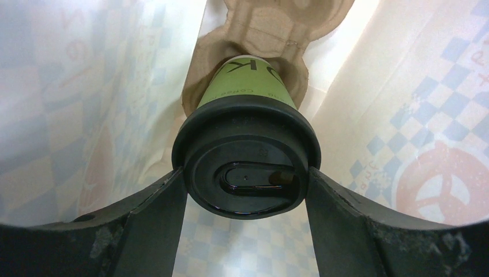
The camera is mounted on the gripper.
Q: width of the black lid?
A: 7.7 centimeters
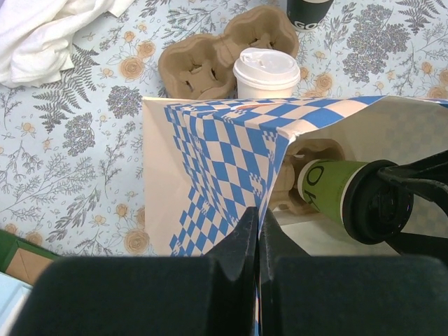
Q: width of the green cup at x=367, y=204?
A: 7.8 centimeters
